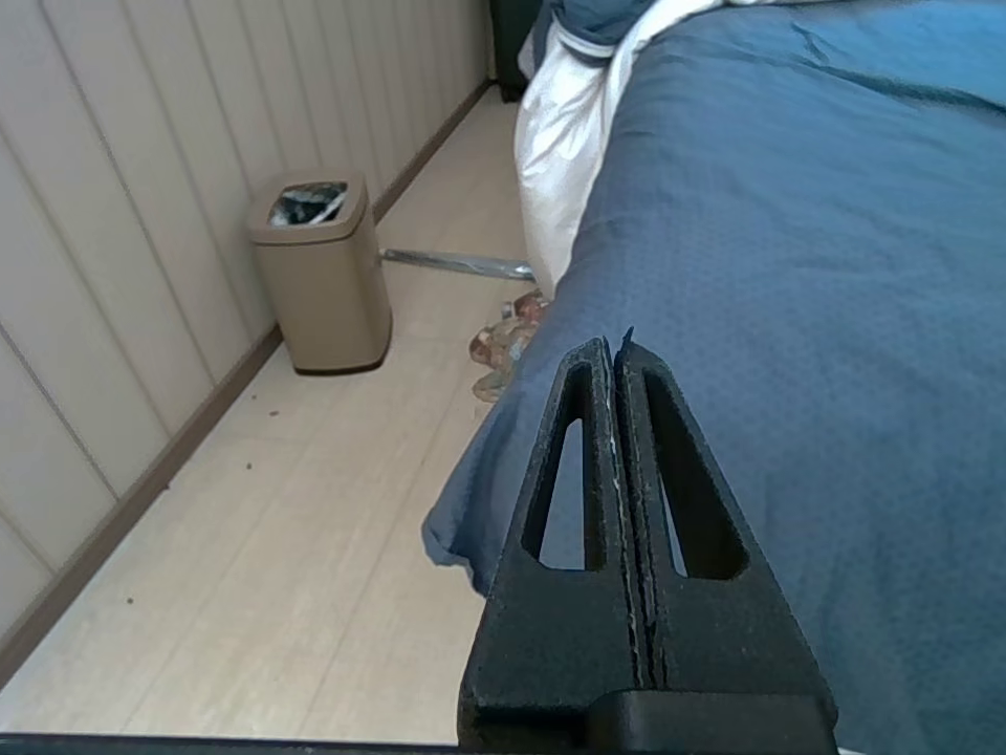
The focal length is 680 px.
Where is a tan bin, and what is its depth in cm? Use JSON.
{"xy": [320, 263], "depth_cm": 94.7}
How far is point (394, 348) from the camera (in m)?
1.092
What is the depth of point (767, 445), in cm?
31.2
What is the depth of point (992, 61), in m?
0.605
